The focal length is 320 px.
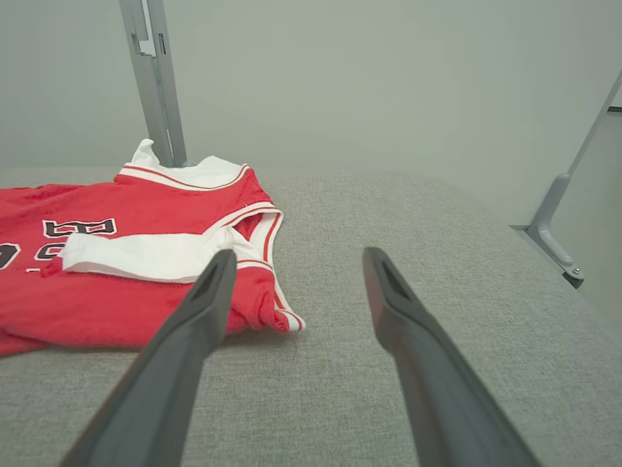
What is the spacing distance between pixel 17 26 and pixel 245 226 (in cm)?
67.2

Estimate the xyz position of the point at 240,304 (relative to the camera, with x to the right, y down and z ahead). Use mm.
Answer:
(-43, 43, 191)

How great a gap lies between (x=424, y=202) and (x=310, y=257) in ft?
0.62

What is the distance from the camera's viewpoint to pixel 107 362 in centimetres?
18.3

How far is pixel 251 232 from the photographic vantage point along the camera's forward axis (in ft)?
0.96

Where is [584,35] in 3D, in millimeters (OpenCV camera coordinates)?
(567, -410, 671)

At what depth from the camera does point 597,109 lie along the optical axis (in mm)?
773

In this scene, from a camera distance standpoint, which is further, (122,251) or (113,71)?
(113,71)

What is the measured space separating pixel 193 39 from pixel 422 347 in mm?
709

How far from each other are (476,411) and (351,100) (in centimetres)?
71.8

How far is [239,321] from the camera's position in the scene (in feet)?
0.62

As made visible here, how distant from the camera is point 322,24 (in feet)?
2.01

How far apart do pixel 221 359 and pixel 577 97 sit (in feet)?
3.12

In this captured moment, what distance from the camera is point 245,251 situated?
0.810 ft

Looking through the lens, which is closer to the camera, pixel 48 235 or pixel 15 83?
pixel 48 235

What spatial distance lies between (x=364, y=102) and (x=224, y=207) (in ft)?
1.68

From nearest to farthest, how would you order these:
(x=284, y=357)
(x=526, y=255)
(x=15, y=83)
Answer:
(x=284, y=357) → (x=526, y=255) → (x=15, y=83)

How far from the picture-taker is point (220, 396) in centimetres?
17.7

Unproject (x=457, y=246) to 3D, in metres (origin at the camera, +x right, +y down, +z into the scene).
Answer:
(0.142, 0.012, 0.325)

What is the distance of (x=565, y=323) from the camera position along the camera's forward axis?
0.26m

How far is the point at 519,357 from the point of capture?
226 millimetres

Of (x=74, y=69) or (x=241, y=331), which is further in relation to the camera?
(x=74, y=69)

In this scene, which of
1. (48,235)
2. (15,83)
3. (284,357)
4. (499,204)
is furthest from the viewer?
(499,204)
